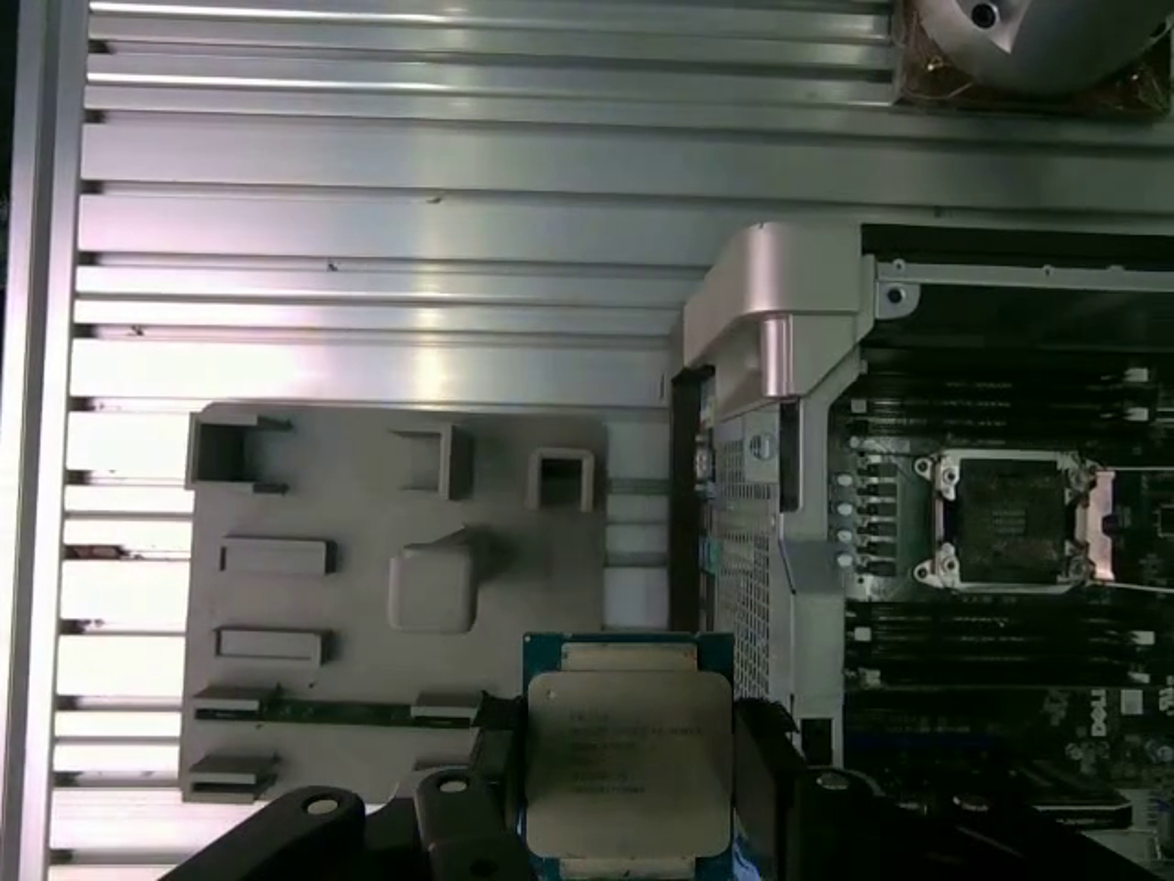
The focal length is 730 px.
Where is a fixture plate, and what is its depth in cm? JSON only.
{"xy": [395, 608], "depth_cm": 24.8}
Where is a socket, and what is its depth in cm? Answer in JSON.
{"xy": [1009, 520], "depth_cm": 38.2}
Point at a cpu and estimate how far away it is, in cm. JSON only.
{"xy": [628, 760], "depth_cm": 15.0}
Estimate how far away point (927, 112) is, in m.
0.416
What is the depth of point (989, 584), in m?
0.381
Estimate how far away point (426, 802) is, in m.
0.106
